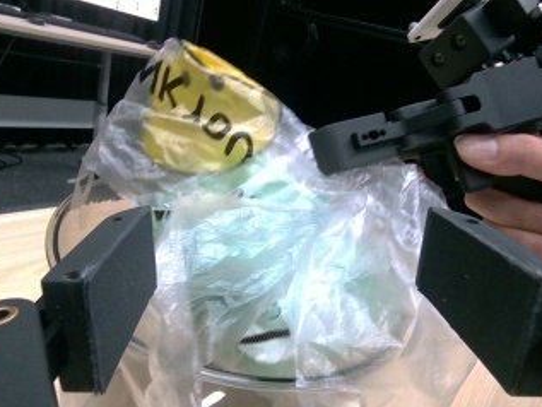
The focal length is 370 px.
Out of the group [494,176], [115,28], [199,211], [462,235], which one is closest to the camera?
[462,235]

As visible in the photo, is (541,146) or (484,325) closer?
(484,325)

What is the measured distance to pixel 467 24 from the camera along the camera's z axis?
0.206 meters

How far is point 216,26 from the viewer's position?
5.119ft

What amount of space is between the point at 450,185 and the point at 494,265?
0.147m

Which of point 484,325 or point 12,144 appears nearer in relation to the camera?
point 484,325

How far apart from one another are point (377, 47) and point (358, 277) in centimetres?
142.7

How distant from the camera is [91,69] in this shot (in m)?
2.154

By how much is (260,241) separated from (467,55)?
0.545 feet

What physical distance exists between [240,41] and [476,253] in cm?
174.4

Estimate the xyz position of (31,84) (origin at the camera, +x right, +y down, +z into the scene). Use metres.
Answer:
(-1.315, -0.653, 1.968)

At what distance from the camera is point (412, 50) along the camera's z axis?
51.34 inches

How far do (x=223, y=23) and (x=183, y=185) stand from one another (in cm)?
161.0

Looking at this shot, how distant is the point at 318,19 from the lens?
150.3 cm

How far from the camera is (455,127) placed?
0.177 m

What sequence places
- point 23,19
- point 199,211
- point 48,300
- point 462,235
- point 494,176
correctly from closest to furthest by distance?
point 48,300, point 462,235, point 199,211, point 494,176, point 23,19

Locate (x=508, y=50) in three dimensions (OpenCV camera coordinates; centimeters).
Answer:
(13.1, -8.4, 20.9)

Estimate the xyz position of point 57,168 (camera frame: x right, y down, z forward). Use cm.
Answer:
(-121.3, -19.9, 204.5)

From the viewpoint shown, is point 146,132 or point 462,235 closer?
point 462,235

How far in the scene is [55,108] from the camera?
75.25 inches

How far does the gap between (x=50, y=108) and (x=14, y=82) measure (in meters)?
0.253

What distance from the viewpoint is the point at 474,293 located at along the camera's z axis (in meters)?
0.084

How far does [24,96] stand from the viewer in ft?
6.458
